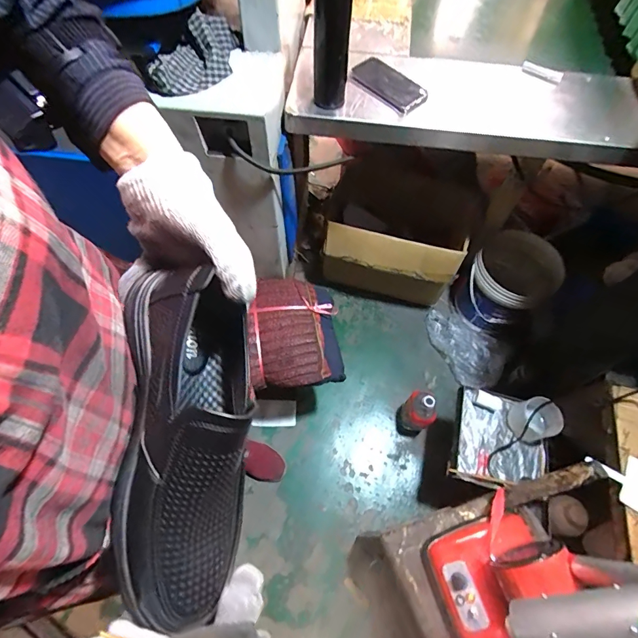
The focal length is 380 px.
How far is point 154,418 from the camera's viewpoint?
267mm

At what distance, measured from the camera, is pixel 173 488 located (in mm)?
250

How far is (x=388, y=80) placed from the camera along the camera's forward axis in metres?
0.838

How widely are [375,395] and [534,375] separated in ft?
1.689

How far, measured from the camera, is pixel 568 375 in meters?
1.149

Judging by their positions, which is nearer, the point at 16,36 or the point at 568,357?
the point at 16,36

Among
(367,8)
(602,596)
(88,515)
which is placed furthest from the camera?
(367,8)

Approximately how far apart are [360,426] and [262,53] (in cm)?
103.5

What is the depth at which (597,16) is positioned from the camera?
101.4 centimetres

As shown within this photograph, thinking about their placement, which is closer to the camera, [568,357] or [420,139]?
[420,139]

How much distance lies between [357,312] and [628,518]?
37.56 inches

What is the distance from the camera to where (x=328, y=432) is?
123.9cm

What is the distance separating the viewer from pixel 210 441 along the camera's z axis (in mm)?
246

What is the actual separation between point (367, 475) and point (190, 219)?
110.4cm

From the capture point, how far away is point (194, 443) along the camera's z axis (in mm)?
246

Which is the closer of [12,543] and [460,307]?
[12,543]

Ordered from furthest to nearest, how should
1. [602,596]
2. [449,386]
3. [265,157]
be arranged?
[449,386]
[265,157]
[602,596]

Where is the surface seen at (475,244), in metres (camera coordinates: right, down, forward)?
(0.563, -0.268, 1.381)

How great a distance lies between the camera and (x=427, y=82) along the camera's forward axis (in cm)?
87.6

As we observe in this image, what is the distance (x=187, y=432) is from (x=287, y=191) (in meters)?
0.789

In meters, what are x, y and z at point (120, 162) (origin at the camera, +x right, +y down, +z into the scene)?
(-0.155, -0.122, 0.299)

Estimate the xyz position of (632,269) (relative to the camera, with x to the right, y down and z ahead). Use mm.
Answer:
(806, -127, 985)

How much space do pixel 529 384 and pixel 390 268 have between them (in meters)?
0.588
